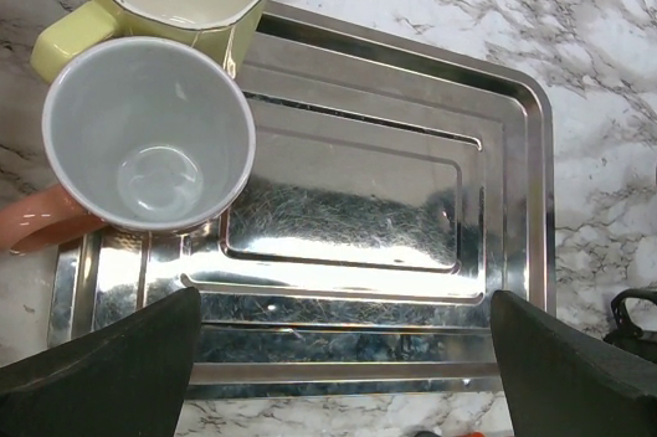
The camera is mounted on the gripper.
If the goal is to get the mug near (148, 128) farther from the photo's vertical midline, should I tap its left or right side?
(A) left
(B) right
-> B
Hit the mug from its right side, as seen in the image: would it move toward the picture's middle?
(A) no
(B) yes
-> A
